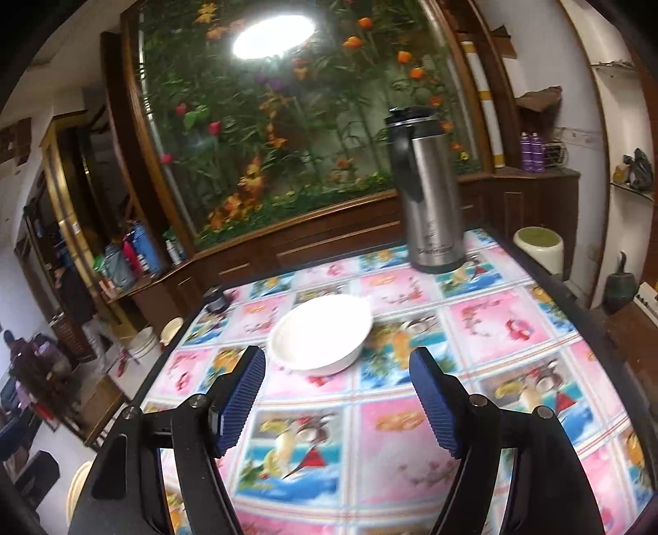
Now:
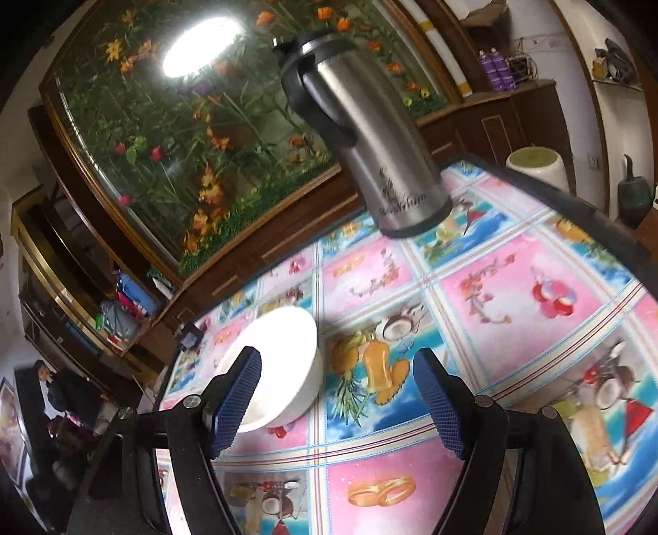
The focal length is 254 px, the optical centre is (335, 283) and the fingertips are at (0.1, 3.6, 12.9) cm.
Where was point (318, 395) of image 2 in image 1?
[356, 359]
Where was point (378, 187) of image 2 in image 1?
[422, 233]
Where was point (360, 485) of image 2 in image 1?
[385, 417]
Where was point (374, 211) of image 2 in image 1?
[412, 249]
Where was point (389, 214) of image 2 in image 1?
[422, 254]
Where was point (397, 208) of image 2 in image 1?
[430, 251]
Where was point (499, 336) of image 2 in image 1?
[481, 343]
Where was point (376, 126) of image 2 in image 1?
[436, 193]
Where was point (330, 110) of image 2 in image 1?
[414, 172]
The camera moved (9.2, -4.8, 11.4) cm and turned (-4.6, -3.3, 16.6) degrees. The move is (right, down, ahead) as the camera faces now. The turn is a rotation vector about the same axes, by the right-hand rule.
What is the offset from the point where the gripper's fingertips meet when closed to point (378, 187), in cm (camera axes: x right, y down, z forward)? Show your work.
In image 1: (422, 233)
Lens distortion: too large to triangulate
Depth by eye ≈ 30.2 cm
Right of the camera ≈ 5.4 cm
Down from the camera ≈ -12.2 cm
From the fingertips = (right, down, depth) - fingertips = (5.4, -12.2, 30.2) - (0.1, 3.6, 12.9) = (5.3, -15.8, 17.3) cm
Would closing now pinch that exact spot? no
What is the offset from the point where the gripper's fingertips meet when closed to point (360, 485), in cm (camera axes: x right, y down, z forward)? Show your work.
In image 1: (385, 417)
Lens distortion: too large to triangulate
Depth by eye ≈ 14.9 cm
Right of the camera ≈ 1.9 cm
Down from the camera ≈ 15.6 cm
From the fingertips = (right, down, depth) - fingertips = (1.9, 15.6, 14.9) - (0.1, 3.6, 12.9) = (1.8, 12.0, 2.0) cm
Would closing now pinch that exact spot? no
